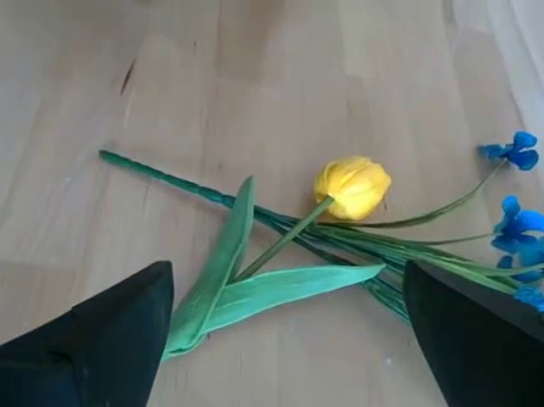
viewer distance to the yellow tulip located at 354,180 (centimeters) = 20.4
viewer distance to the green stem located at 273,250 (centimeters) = 19.1
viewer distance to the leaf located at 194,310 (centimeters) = 17.1
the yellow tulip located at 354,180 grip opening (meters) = 0.033
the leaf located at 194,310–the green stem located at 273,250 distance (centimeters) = 4.7
